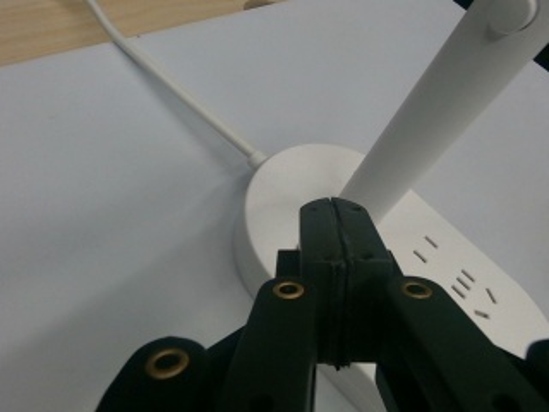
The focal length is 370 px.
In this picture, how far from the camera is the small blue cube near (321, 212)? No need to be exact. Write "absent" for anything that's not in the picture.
absent

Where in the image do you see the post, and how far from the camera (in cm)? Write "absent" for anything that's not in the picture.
(436, 103), 11 centimeters

